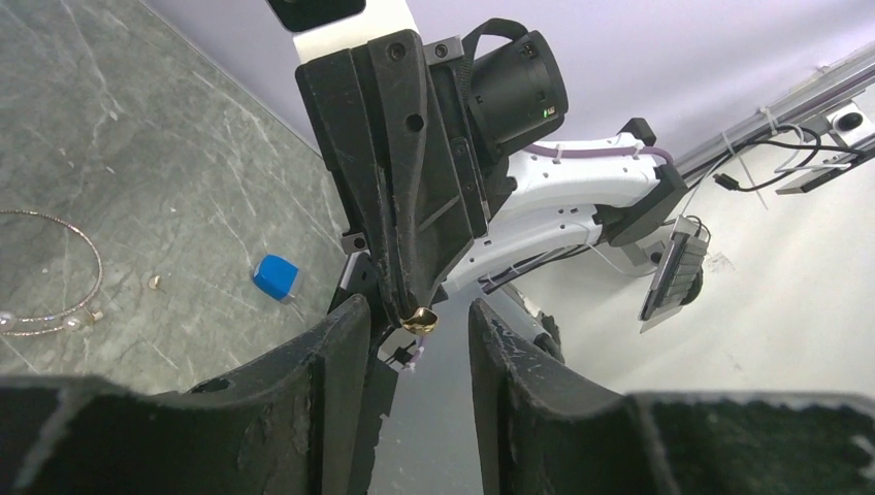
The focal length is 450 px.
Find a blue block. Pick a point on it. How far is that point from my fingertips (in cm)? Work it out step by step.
Where the fingertips would meet: at (418, 302), depth ≈ 14.9 cm
Blue block: at (274, 275), depth ≈ 51.0 cm
Ahead = object depth - fingertip depth = 51.0 - 14.9 = 36.1 cm
Right of the fingertips ≈ -17.9 cm
Down from the fingertips ≈ 1.2 cm
Total distance = sqrt(ahead^2 + right^2 + down^2) = sqrt(36.1^2 + (-17.9)^2 + 1.2^2) = 40.3 cm
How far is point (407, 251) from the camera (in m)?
0.157
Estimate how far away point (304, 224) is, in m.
0.615
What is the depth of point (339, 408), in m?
0.101
